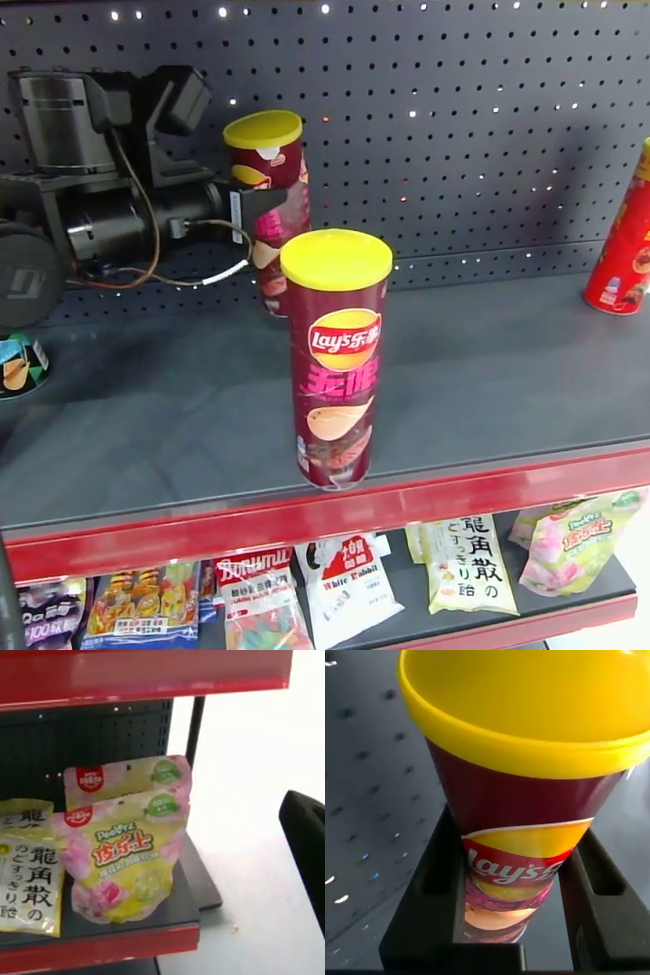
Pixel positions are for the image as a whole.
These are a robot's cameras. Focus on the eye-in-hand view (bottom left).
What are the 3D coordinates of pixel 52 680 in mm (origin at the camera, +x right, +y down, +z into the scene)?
(-77, -93, 290)

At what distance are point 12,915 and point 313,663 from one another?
2144 millimetres

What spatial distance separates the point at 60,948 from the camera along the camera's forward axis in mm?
582

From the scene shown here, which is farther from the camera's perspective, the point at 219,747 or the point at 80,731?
the point at 219,747

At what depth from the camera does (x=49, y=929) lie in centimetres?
57.4

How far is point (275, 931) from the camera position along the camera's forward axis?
122.6cm

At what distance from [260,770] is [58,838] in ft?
4.289

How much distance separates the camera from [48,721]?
2.288 feet

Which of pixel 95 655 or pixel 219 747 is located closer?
pixel 95 655

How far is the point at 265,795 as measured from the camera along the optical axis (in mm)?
1613

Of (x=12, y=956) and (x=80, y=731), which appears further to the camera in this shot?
(x=80, y=731)

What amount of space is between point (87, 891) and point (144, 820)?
126 millimetres

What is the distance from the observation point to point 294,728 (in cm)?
190.3

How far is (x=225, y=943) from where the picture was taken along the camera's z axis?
1178mm

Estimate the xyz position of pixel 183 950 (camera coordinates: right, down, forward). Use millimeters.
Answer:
(29, 207, 649)

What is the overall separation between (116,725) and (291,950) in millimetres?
805

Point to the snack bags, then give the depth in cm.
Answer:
(118, 846), 53.8 cm

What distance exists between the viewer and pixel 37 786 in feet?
2.458
